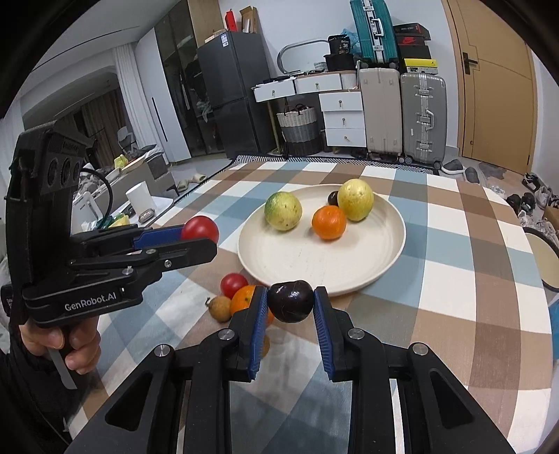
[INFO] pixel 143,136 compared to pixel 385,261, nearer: pixel 385,261
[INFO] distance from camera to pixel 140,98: 233.5 cm
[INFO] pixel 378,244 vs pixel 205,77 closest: pixel 378,244
